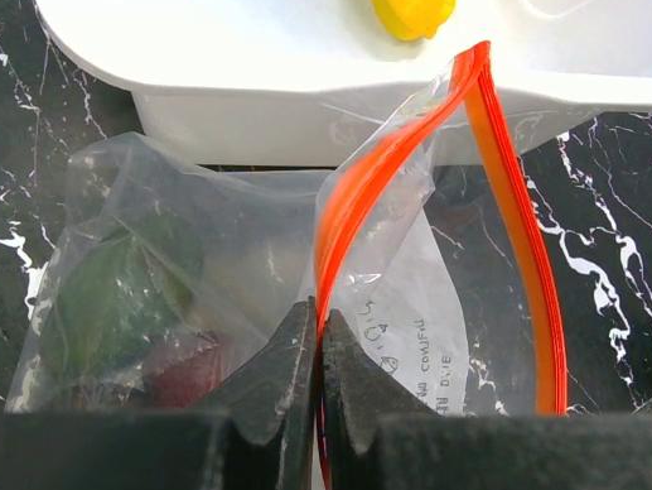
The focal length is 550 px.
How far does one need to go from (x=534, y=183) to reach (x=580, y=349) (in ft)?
0.405

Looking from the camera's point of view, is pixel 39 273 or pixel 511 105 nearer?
pixel 511 105

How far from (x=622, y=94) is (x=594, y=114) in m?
0.039

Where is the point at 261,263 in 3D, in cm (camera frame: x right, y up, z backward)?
(-3.8, -1.1, -32.1)

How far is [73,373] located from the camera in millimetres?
288

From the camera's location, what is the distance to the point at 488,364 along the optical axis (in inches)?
14.12

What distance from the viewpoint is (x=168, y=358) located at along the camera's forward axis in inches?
11.74

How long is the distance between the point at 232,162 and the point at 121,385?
0.467 feet

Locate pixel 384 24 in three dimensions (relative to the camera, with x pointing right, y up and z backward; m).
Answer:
(0.041, 0.156, -0.387)

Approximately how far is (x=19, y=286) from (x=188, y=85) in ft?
0.577

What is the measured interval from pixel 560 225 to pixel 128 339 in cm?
30.7

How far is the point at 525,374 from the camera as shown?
0.362m

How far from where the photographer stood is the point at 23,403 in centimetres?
28.4

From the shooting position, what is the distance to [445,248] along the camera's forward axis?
0.372 m

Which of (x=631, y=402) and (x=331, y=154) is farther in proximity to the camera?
(x=631, y=402)

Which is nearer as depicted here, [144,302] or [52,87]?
[144,302]

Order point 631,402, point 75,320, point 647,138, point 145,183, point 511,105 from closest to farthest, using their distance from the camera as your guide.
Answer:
point 511,105 < point 75,320 < point 145,183 < point 631,402 < point 647,138

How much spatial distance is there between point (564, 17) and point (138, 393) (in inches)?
13.94

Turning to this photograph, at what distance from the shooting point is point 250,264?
32.0 cm

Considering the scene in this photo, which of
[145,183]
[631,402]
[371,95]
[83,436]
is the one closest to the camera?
[83,436]

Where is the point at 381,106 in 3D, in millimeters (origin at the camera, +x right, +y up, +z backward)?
(24, 60, -236)

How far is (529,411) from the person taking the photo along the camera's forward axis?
0.357 m

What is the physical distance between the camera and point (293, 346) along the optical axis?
0.111 meters
